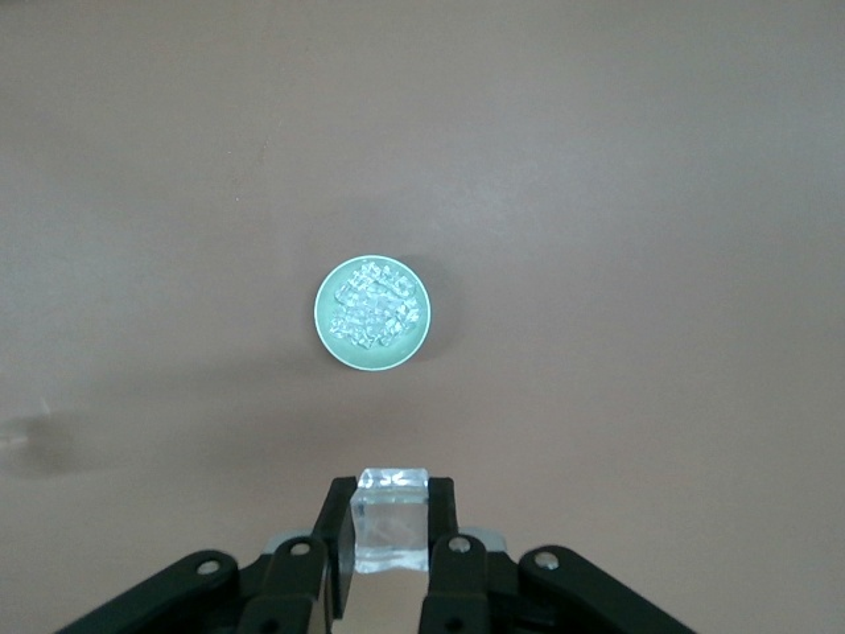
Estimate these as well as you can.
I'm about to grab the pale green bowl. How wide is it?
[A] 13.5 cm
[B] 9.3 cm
[A] 13.5 cm

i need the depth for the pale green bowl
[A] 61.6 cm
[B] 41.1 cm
[A] 61.6 cm

